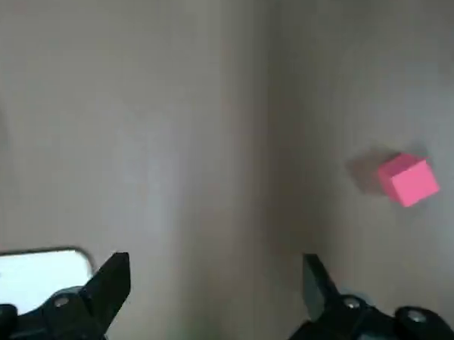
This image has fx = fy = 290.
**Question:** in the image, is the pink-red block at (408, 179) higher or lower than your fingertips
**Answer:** higher

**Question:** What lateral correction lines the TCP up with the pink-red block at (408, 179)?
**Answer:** 28.0 cm to the right

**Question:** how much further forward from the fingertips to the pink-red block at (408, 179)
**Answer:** 31.3 cm

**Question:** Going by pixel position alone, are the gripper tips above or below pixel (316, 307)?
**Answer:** above

